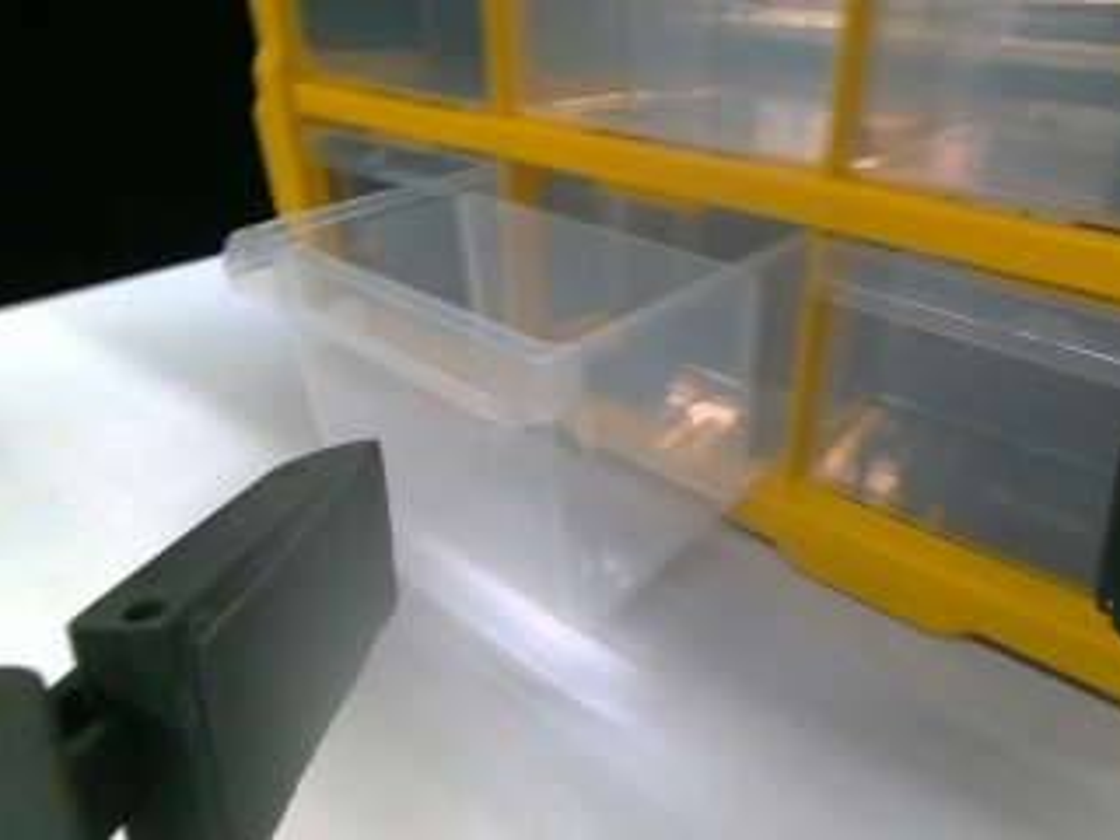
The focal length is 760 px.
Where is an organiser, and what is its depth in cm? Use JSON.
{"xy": [533, 344], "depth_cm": 14.4}
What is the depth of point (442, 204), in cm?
24.3
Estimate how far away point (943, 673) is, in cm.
20.8
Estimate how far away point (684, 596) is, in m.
0.230
